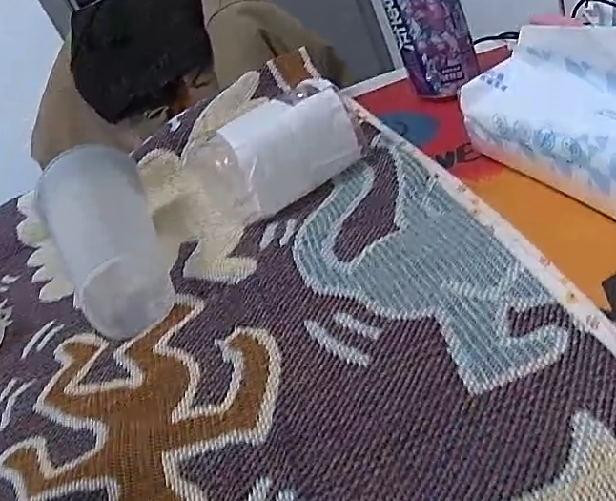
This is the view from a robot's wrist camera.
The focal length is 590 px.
What's the z-distance of the spot at pixel (349, 132) from the camera (mm)?
It's roughly 391 mm from the lens.
i need the depth for the spot at pixel (397, 62)
[mm]
Looks like 1884 mm.
What depth does the camera see the spot at pixel (238, 199) at (mm)?
The spot at pixel (238, 199) sits about 382 mm away.
Say which is nearer to the lens: the spot at pixel (458, 289) or the spot at pixel (316, 174).
the spot at pixel (458, 289)
Let me know the depth of the spot at pixel (383, 276). [mm]
The camera is 305 mm from the spot at pixel (383, 276).
From where this photo was taken, how far away is the spot at pixel (466, 281) (mm)?
The spot at pixel (466, 281) sits about 280 mm away.
